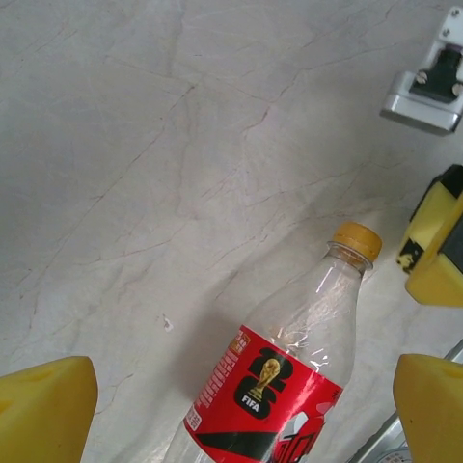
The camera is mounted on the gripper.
how far is the bottle from the camera along each axis (x right, y up, z backward)? give three numbers in cm.
=> (1.6, -7.9, -19.1)
What are the camera-frame x, y, z coordinates of the red label, in cm? The axes are x right, y up, z backward.
=> (1.1, -8.6, -19.0)
